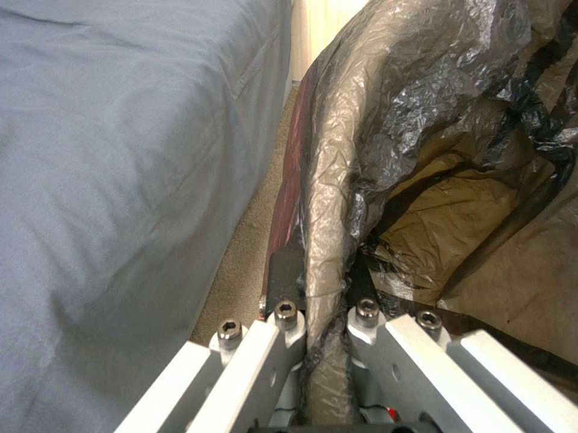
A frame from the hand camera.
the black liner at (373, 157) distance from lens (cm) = 13
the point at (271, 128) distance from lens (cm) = 55
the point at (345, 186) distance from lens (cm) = 11
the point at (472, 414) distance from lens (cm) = 6
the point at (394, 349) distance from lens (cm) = 8
